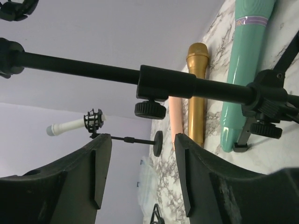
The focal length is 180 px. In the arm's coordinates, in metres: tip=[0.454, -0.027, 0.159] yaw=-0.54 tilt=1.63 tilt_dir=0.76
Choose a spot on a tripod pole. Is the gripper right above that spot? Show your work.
Tripod pole: pixel (163, 82)
Where the gripper would land: (298, 163)
Error right in the picture ≈ 0.050 m, after correcting for the viewing angle (in raw pixels, the point is left of the landing spot)
Error up in the picture ≈ 0.003 m
Picture right, in the arm's axes = (cos(yaw), sin(yaw)) = (cos(-0.54), sin(-0.54)) = (0.858, -0.514)
Picture up, in the arm's axes = (-sin(yaw), cos(yaw)) = (0.514, 0.858)
Move = error right × picture right + error up × picture up = 0.050 × (0.858, -0.514) + 0.003 × (0.514, 0.858) = (0.044, -0.023) m
Goal = tip + move = (0.454, -0.027) + (0.044, -0.023) = (0.498, -0.050) m
Length of the move = √(0.044² + (-0.023)²) = 0.050 m
Lined up (within 0.02 m)? 0.050 ≥ 0.02, so no
